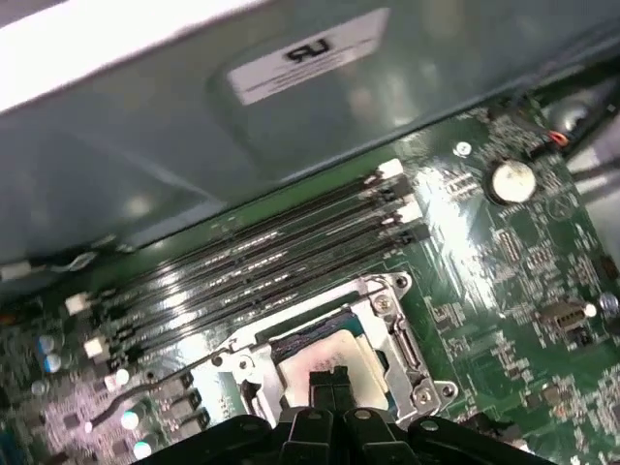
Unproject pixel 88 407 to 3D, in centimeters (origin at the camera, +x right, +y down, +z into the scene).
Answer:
(-10.4, 8.1, 18.0)

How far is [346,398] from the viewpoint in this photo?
0.130m

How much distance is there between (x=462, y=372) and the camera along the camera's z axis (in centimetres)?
18.1

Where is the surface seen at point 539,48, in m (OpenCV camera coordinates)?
(0.080, -0.065, 0.132)

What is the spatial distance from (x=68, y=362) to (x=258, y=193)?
0.394 feet

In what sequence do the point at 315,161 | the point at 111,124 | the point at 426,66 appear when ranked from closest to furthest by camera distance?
the point at 111,124, the point at 426,66, the point at 315,161

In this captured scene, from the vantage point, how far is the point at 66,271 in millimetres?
168

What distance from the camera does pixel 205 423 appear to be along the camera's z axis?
17.7 centimetres

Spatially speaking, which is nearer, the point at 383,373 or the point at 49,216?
the point at 49,216

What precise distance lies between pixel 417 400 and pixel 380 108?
12.8 cm

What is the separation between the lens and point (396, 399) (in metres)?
0.174

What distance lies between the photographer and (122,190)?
0.106 m

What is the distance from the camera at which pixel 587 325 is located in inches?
7.14

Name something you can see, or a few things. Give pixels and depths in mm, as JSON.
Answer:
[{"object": "thin lever rod", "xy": [160, 379], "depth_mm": 180}, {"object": "case wall", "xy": [194, 127], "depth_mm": 82}, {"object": "cpu cover", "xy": [388, 324], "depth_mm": 177}]

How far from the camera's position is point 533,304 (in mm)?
182

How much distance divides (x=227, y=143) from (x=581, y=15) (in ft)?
0.377

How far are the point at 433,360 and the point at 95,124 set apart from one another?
0.553 feet
